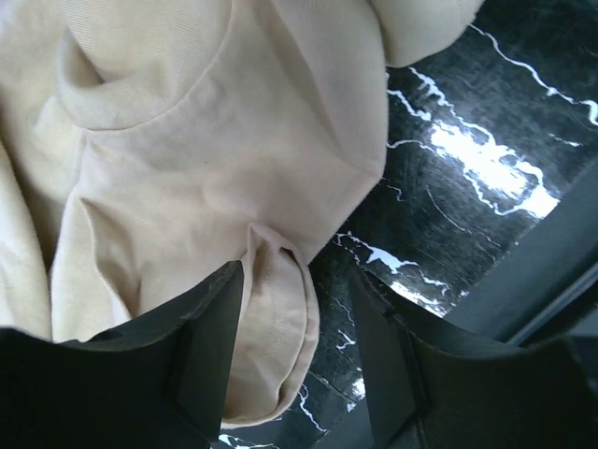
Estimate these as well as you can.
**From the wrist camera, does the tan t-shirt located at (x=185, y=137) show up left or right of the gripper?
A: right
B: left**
B

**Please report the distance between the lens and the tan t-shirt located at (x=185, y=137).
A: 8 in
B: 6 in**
B

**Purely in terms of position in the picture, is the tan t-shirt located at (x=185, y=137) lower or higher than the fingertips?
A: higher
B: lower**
A

